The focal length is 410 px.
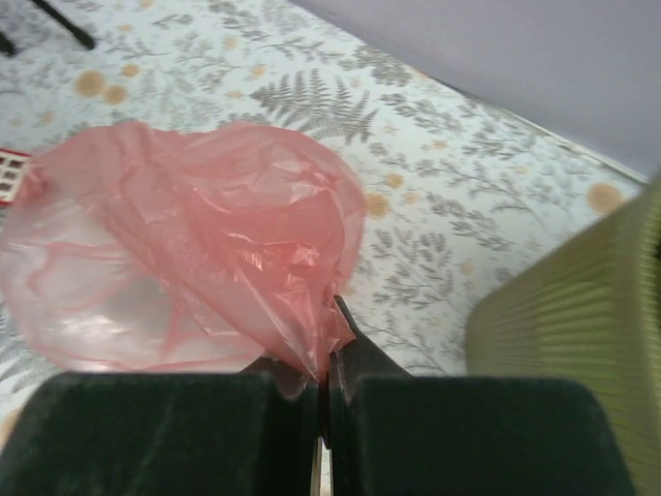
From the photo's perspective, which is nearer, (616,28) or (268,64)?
(616,28)

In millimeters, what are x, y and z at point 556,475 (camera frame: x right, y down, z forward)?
(16, 16, 29)

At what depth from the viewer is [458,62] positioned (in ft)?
1.57

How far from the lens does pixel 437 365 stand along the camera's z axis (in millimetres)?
416

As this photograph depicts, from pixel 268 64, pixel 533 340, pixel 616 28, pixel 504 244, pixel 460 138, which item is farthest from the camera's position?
pixel 268 64

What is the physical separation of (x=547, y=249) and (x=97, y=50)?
0.61 m

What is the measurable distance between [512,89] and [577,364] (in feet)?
1.26

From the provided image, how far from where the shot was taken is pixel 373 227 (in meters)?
0.45

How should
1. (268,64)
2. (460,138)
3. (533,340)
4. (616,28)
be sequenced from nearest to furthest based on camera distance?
1. (533,340)
2. (616,28)
3. (460,138)
4. (268,64)

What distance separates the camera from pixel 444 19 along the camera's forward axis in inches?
17.24

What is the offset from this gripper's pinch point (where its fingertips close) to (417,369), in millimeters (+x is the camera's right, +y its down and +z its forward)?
(91, 101, 266)

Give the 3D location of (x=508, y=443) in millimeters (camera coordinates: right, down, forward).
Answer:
(13, 14, 30)

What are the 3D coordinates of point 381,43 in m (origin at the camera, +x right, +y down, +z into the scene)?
(0.065, -0.266, 0.514)

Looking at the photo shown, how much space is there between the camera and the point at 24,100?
515 millimetres

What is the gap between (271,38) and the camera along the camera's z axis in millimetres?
521

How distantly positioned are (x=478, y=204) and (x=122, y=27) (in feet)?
1.69

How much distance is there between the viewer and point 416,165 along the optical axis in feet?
1.54

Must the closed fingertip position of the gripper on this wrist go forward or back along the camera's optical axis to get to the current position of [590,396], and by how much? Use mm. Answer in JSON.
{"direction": "back", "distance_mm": 115}

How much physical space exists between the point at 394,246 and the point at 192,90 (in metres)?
0.32

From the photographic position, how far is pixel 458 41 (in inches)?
17.89

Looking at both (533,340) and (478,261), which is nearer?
(533,340)

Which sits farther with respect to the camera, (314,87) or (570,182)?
(314,87)

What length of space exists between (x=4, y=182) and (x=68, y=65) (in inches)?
7.22

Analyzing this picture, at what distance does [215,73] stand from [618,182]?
49.8 cm

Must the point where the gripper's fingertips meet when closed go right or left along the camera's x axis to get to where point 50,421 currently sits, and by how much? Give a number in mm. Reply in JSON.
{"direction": "left", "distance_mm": 21}

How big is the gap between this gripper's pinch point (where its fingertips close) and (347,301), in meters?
0.29

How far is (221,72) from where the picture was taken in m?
0.51
